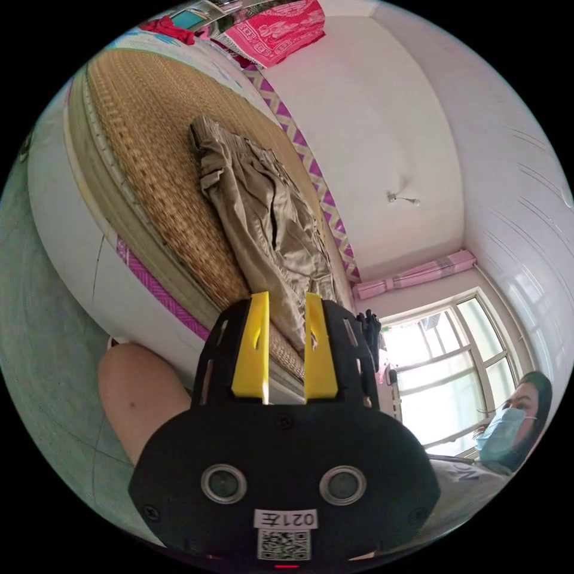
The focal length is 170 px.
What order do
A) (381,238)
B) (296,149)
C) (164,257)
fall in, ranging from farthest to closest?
1. (381,238)
2. (296,149)
3. (164,257)

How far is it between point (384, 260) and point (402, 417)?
2.755m

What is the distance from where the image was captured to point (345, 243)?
2.833 meters

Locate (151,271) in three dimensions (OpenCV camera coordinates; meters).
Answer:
(-0.164, -0.026, 0.161)

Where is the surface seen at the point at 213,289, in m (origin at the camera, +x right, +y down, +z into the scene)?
(-0.101, -0.005, 0.213)

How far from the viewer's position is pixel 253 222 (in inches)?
12.93

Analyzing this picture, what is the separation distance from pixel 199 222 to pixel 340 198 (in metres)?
2.657

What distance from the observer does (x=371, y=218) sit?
2.454 metres

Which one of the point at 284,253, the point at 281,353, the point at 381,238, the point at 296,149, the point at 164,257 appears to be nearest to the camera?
the point at 164,257

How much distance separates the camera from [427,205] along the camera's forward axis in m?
2.046

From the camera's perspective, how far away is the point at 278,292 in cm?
30.6

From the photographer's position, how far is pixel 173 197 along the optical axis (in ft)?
0.572

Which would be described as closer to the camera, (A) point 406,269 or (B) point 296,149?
(B) point 296,149

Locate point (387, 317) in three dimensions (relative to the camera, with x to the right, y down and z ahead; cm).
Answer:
(175.8, 44.8, 271.1)

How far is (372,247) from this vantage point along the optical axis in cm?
282.8

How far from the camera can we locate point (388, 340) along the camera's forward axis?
263.1cm

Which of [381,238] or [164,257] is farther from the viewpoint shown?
[381,238]

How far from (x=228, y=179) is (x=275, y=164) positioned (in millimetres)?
564

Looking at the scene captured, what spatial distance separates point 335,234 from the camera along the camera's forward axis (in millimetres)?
2719

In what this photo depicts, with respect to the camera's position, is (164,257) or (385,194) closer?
(164,257)

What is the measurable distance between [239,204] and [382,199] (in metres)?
2.800

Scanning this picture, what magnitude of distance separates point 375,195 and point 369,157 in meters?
0.595

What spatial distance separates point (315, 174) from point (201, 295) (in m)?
2.560
